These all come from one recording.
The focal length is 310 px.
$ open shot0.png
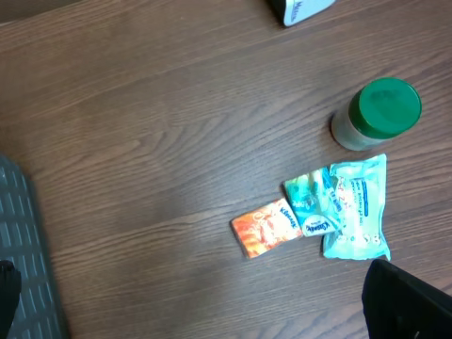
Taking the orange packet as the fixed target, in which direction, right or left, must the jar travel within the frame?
Left.
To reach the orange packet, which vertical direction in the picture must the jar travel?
Down.
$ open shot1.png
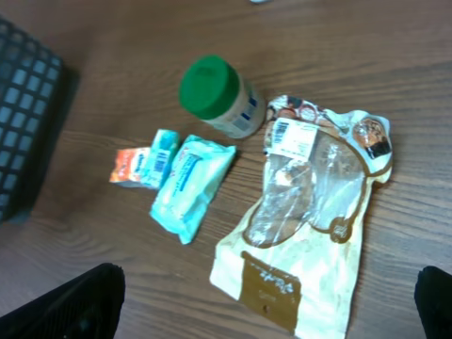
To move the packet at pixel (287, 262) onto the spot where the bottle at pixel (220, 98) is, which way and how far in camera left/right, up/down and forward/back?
6.5 cm left, 15.4 cm up and 2.8 cm forward.
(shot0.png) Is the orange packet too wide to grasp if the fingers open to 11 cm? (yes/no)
No.
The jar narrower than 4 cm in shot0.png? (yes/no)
No.
